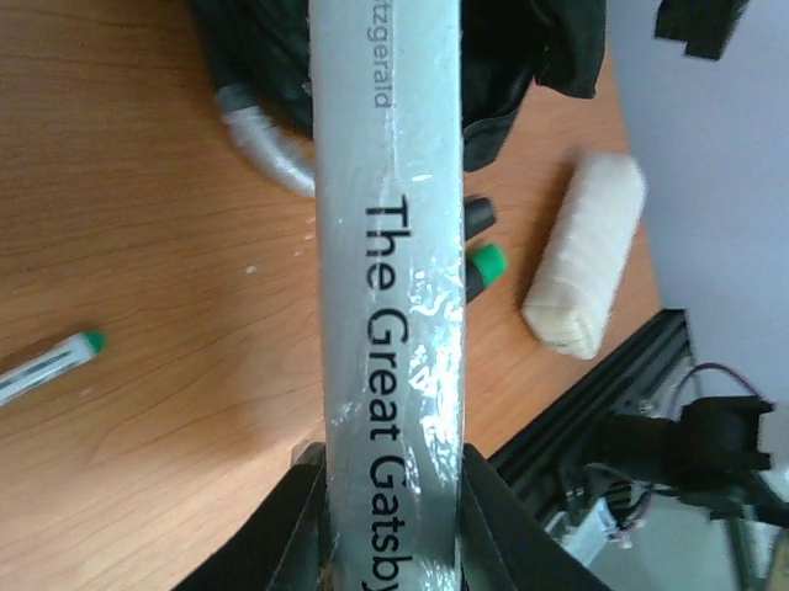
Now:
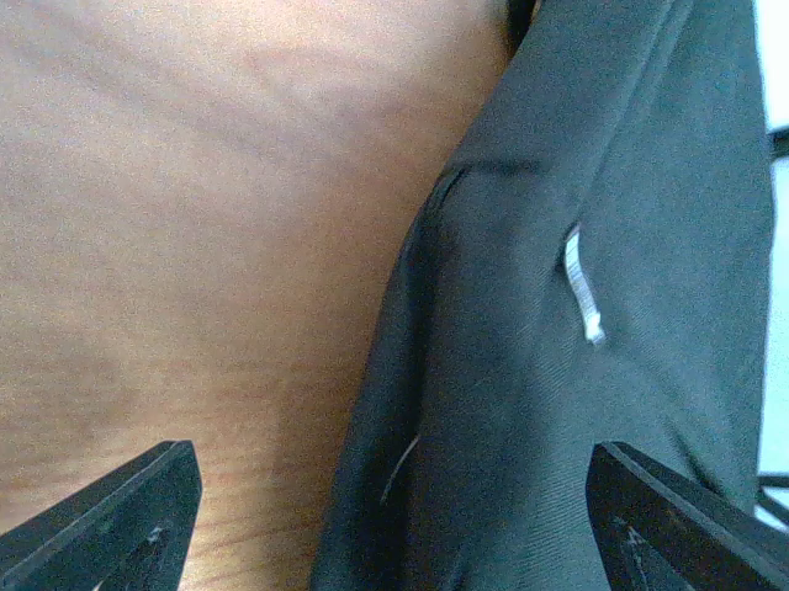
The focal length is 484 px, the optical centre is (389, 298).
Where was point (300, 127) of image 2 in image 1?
out of view
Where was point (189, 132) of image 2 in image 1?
out of view
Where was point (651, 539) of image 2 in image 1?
on the gripper
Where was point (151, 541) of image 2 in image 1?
on the gripper
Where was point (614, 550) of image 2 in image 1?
on the gripper
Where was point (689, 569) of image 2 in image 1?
on the gripper
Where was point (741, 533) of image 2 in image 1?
on the gripper
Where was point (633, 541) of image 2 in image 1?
on the gripper
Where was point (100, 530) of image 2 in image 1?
on the gripper
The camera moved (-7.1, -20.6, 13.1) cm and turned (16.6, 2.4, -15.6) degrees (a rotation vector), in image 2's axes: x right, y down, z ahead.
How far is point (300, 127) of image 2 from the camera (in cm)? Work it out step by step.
In image 1: out of view, so can't triangulate
Depth ~ 15.5 cm
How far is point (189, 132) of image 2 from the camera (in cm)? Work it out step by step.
In image 1: out of view, so can't triangulate
Depth ~ 12.7 cm
